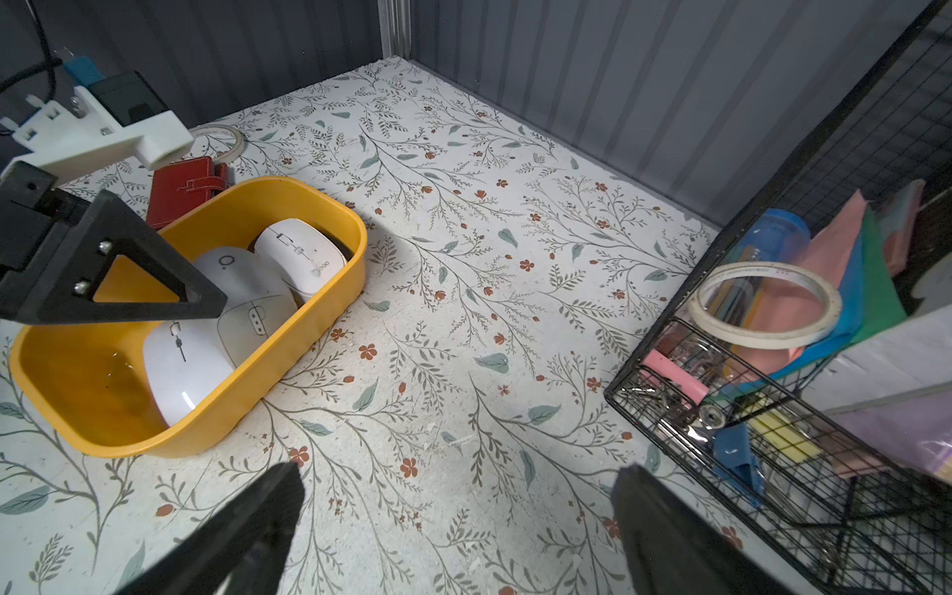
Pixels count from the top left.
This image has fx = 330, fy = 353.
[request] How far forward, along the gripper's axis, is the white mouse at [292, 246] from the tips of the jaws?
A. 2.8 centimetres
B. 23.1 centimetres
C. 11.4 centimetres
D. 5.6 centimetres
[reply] B
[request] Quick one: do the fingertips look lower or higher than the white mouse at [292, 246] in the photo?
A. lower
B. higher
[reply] A
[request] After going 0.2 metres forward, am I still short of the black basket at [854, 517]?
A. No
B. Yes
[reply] A
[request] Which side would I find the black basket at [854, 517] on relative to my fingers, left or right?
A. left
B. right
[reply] B
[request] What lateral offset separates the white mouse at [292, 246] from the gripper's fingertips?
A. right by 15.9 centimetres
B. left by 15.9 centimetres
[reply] B
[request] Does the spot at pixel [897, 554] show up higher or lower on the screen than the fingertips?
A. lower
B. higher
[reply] A
